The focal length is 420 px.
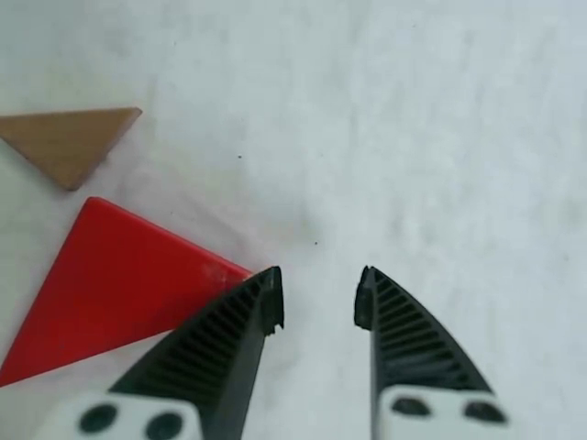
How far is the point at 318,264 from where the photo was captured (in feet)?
0.506

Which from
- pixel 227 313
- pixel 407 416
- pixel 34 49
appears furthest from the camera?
pixel 34 49

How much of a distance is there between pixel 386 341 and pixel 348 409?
7.4cm

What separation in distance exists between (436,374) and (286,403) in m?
0.083

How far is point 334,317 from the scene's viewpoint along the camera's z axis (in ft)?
0.509

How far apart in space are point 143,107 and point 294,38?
0.060m

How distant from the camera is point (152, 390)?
0.084 metres

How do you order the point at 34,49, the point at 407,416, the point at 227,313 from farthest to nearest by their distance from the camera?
1. the point at 34,49
2. the point at 227,313
3. the point at 407,416

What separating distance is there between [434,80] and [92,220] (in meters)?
0.134

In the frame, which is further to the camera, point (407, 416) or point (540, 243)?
point (540, 243)

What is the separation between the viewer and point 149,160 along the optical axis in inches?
5.85

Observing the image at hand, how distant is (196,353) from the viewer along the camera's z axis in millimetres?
95

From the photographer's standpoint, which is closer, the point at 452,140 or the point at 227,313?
the point at 227,313

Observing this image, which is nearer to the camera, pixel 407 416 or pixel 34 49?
pixel 407 416

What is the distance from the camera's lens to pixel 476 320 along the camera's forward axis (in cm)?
16.1

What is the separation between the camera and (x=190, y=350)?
0.315 ft

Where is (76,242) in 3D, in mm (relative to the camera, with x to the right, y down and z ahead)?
(-72, 10, 142)

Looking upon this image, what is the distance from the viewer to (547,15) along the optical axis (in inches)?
6.50

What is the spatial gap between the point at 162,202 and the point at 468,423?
11.5 centimetres

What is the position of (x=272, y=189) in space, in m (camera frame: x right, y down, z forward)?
(-0.006, -0.009, 0.152)

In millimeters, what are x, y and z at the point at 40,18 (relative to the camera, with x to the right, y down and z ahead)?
(-86, -68, 145)

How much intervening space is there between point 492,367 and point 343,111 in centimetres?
11.4

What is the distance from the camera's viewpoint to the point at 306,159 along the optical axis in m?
0.153
